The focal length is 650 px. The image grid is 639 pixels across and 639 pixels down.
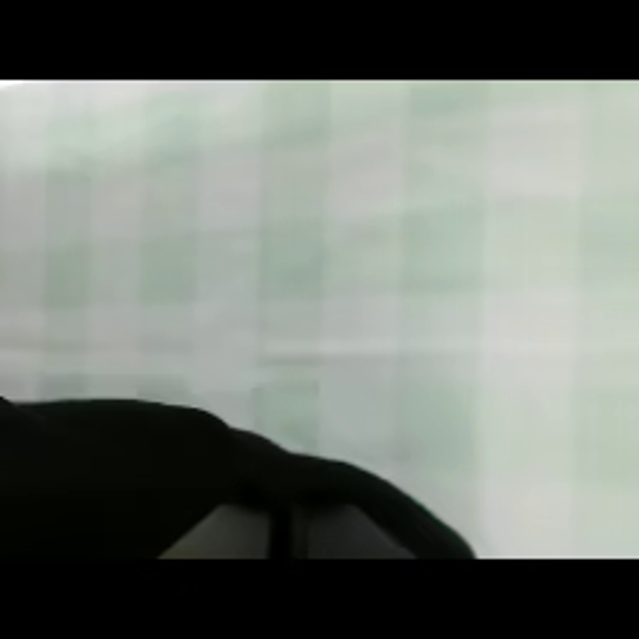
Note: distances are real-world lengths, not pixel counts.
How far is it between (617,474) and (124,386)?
253 mm

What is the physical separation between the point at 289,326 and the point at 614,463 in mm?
159

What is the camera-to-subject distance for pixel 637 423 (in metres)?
0.270

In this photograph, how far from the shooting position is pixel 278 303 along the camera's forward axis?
33.6 cm

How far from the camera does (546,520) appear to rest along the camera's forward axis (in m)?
0.283

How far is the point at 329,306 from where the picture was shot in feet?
1.068

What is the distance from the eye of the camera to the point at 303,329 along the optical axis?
1.084 ft

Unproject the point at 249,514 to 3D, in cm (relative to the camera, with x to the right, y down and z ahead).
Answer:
(-0.6, 3.7, 15.2)

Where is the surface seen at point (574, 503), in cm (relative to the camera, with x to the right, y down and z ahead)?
(12.7, 6.3, 27.9)

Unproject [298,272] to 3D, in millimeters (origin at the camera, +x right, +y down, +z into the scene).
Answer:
(11, -42, 333)

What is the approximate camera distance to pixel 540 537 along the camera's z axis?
0.932 feet

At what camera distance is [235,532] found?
0.468 feet

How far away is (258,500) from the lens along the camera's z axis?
0.163m

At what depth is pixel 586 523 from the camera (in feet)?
0.908

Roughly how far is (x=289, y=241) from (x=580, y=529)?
0.620ft
